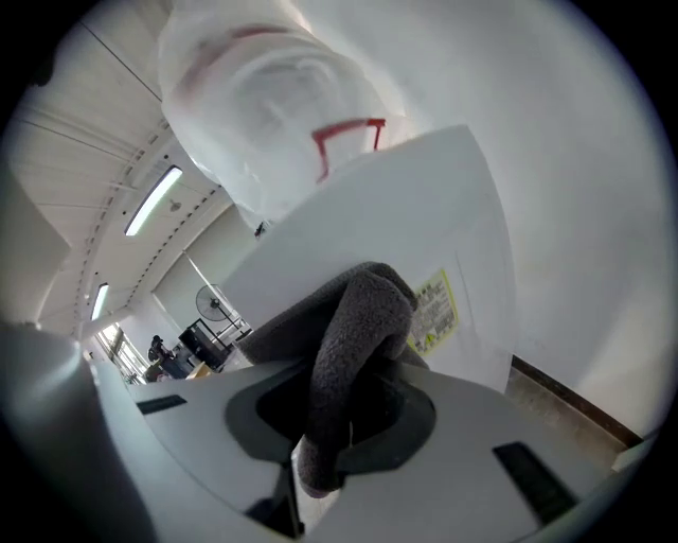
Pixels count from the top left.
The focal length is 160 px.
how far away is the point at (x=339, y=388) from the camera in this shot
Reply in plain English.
Approximately 7 centimetres.
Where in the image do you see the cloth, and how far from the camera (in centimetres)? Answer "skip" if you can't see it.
(x=355, y=339), 8 centimetres
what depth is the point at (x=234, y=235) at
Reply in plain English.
Roughly 322 centimetres from the viewpoint.
